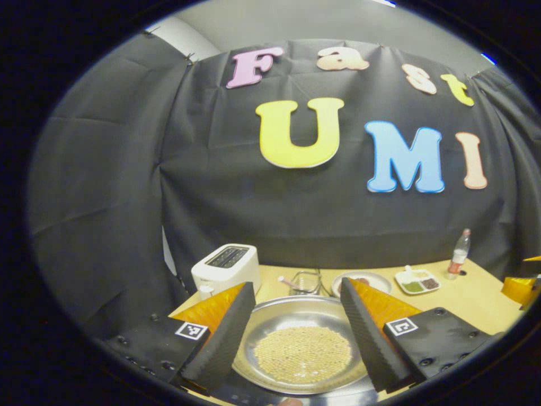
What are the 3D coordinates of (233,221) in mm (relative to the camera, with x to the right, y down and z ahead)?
(-153, 86, 717)

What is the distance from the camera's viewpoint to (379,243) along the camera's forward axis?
1.930 ft

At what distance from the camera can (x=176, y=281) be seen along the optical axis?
74.9 cm

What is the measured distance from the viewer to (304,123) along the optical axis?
619 mm

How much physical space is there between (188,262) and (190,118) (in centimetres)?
81.1

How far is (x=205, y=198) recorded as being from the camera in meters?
0.72

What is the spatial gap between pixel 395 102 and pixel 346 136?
321 millimetres

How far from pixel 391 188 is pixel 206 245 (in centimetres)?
82.8

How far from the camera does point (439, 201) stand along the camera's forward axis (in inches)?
19.48

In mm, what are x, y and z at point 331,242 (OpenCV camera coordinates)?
(230, 173, 642)

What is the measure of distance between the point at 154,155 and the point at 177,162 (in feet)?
0.45

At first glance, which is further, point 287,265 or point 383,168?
point 287,265

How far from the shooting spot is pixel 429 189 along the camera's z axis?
0.51 meters

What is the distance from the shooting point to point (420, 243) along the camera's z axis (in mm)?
529

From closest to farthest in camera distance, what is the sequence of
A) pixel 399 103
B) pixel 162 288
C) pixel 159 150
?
pixel 399 103 < pixel 162 288 < pixel 159 150

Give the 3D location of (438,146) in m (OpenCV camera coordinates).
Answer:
(0.689, -0.279, 0.472)

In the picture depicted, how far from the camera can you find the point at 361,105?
1.813 feet

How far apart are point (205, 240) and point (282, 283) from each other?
0.41 m

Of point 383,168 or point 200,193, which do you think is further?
point 200,193

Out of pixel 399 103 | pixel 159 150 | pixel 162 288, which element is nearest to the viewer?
pixel 399 103

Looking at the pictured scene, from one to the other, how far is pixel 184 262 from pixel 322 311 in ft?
2.50

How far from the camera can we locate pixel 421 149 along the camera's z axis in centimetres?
50.0

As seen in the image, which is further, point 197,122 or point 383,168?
point 197,122
